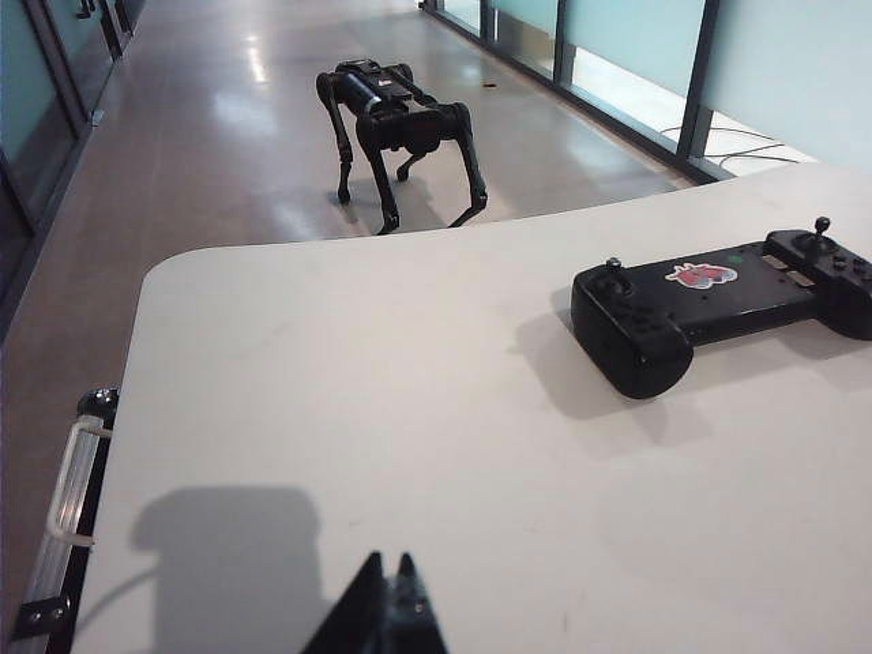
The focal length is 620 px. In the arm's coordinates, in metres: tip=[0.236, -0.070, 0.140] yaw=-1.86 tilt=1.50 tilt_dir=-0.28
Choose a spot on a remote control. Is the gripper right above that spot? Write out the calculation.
Remote control: at (722, 301)
Going straight down, the gripper lands: below the image
Offset right in the image: about 0.185 m
Offset up in the image: about 0.312 m
Image right, in the arm's axes = (cos(yaw), sin(yaw)) = (cos(-1.86), sin(-1.86)) = (-0.285, -0.958)
Image up, in the arm's axes = (-sin(yaw), cos(yaw)) = (0.958, -0.285)
Move = offset right * image right + offset up * image up = 0.185 * (-0.285, -0.958) + 0.312 * (0.958, -0.285) = (0.246, -0.266) m
New position = tip + move = (0.236, -0.070) + (0.246, -0.266) = (0.482, -0.336) m
Length of the move = sqrt(0.246^2 + (-0.266)^2) = 0.362 m
Lined up (within 0.02 m)? 0.362 >= 0.02, so no
